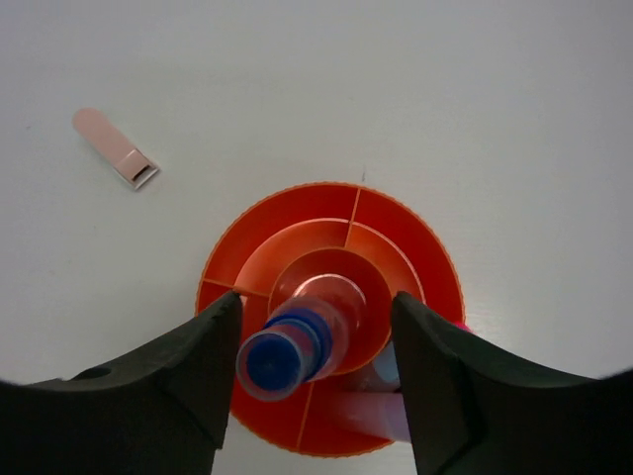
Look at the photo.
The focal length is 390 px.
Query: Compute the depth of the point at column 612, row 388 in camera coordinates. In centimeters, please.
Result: The depth of the point at column 612, row 388 is 4.2cm.
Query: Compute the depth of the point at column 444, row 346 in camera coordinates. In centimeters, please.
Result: The depth of the point at column 444, row 346 is 9.0cm.
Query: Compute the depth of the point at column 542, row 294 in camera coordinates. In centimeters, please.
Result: The depth of the point at column 542, row 294 is 30.5cm.
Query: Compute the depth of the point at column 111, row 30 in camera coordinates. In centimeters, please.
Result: The depth of the point at column 111, row 30 is 35.8cm.
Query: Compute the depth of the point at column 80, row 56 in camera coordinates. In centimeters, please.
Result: The depth of the point at column 80, row 56 is 35.1cm.
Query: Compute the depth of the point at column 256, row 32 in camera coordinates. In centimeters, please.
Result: The depth of the point at column 256, row 32 is 35.7cm.
